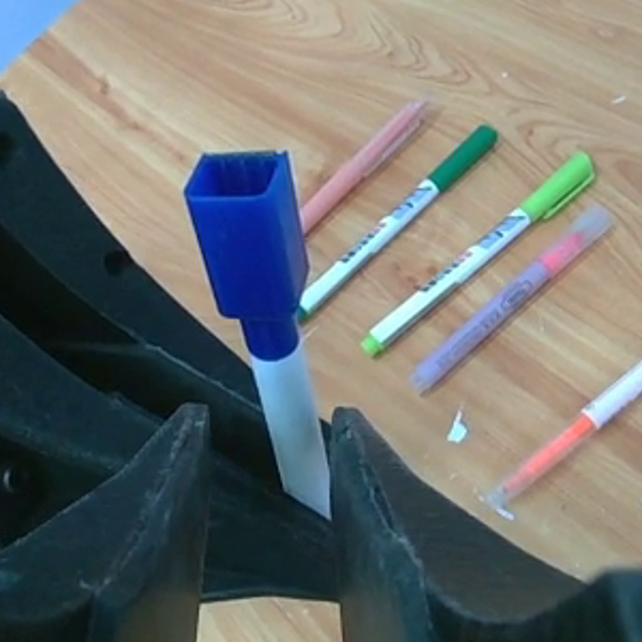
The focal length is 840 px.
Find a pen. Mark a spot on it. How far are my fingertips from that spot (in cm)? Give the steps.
Where the fingertips would meet: pixel (240, 423), depth ≈ 14.9 cm
Pen: pixel (574, 174), depth ≈ 39.3 cm
Forward = object depth - fingertip depth = 39.3 - 14.9 = 24.4 cm
Right of the fingertips ≈ 14.7 cm
Down from the fingertips ≈ -8.5 cm
Distance = √(forward² + right² + down²) = √(24.4² + 14.7² + (-8.5)²) = 29.7 cm
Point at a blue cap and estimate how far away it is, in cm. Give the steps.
Position in the image: (242, 195)
Opposite edges: (207, 264), (301, 245)
Apparent size = √((301 - 207)² + (264 - 245)²) = 96 px
Real size ≈ 1.3 cm
Depth = focal length · real size / apparent size = 840 · 1.3 / 96 = 11.4 cm
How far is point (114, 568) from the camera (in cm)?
7.8
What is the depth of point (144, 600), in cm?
7.2
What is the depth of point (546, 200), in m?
0.392
